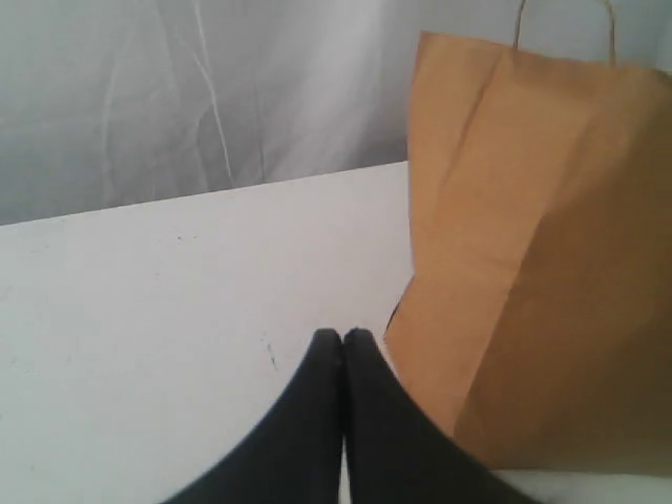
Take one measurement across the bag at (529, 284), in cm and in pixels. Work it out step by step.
Real size ~ 27.2 cm
Opposite edges: (529, 53), (529, 467)
Apparent size = 467 - 53 = 414 px
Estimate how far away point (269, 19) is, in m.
0.64
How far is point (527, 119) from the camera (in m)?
0.31
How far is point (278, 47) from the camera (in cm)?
66.0
